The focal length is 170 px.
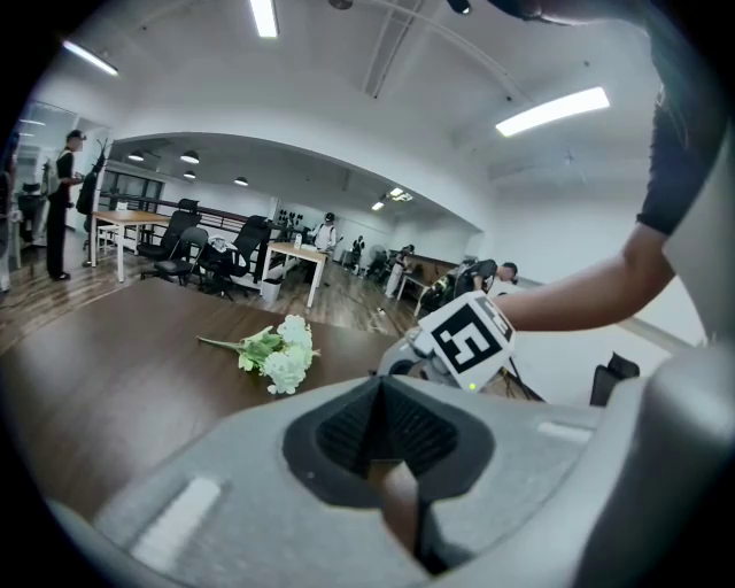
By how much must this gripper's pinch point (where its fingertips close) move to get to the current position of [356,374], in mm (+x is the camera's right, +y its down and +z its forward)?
(-61, 189, 370)

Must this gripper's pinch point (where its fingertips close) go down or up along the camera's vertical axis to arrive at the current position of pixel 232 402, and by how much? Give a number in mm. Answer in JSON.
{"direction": "down", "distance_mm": 159}

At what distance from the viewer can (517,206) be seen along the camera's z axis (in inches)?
114.56

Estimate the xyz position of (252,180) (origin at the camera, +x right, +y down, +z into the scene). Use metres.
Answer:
(-4.162, -3.812, 4.533)

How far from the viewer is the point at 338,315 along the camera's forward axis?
3063 millimetres

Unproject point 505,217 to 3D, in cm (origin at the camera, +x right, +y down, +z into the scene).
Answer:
(298.1, -171.8, 320.1)

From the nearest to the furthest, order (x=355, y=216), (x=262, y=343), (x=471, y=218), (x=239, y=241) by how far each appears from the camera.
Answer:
(x=262, y=343), (x=239, y=241), (x=471, y=218), (x=355, y=216)

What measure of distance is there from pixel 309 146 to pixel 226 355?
329.5 cm

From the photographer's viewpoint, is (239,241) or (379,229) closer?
(239,241)

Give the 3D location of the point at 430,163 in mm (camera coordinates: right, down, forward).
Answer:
(1082, -2537, 2840)

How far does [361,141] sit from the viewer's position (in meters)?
2.438

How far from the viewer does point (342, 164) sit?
8.682 ft

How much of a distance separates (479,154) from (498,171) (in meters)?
0.578

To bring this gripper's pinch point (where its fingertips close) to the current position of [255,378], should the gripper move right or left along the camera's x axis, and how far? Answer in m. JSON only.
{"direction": "left", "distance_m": 0.284}

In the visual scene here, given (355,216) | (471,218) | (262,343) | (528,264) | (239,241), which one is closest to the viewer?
(262,343)

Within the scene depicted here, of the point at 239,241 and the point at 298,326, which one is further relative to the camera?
the point at 239,241

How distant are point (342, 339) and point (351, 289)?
4.449m

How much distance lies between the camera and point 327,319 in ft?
9.090

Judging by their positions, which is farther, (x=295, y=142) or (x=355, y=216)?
(x=355, y=216)

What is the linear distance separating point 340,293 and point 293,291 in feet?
4.161

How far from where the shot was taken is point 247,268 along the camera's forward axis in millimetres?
2164

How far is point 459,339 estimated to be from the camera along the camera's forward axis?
171 millimetres

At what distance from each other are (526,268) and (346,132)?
13.413ft

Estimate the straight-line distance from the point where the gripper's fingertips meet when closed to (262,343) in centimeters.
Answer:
38.2

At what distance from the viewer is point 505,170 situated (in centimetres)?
270.2

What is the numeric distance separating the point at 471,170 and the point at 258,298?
16.168ft

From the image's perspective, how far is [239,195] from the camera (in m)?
4.636
